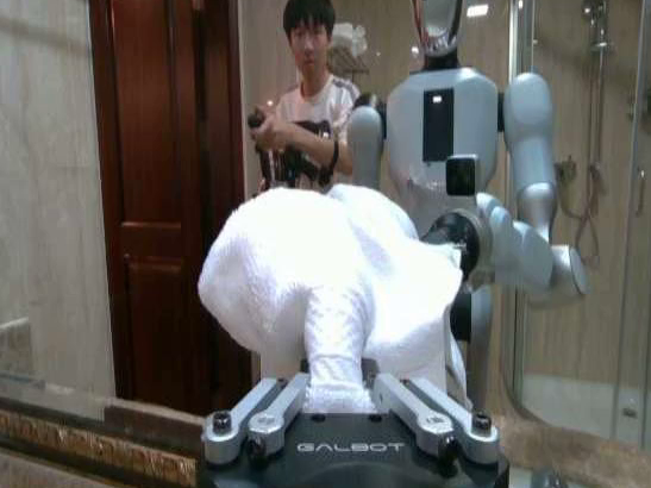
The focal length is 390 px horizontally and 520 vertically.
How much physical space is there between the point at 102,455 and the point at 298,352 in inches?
12.14

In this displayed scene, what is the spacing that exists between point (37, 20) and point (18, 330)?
0.57m

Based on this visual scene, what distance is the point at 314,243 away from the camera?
197mm

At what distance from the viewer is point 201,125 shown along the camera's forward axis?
177.6 centimetres

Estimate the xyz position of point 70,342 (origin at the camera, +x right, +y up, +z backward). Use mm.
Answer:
(-689, -199, -1033)

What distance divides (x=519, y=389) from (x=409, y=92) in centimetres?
173.5

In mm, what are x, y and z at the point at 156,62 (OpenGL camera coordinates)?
(-796, 649, -1808)

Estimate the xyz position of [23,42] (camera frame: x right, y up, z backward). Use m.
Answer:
(-0.723, 0.363, -0.906)

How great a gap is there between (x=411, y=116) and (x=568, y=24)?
1590mm

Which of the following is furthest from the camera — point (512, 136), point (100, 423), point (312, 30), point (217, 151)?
point (217, 151)

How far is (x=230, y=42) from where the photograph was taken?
1719mm

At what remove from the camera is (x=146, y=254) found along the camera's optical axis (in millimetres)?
1916

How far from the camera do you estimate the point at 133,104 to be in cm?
186.7

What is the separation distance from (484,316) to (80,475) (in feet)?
2.86

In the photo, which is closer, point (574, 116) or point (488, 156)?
point (488, 156)

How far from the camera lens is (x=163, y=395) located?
1955 millimetres

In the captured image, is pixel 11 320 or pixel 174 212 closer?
pixel 11 320

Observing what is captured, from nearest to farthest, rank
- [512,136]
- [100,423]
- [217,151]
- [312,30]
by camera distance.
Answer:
[100,423] < [512,136] < [312,30] < [217,151]

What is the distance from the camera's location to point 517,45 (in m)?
2.08

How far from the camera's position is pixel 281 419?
0.424ft

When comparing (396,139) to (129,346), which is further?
(129,346)

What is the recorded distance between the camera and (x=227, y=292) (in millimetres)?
206

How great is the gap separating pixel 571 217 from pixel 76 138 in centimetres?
219.9
